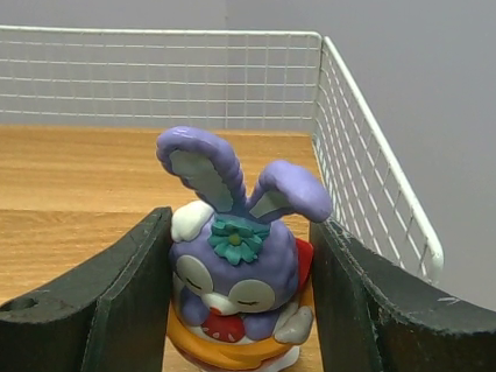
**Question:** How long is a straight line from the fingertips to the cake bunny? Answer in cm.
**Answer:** roughly 3.3 cm

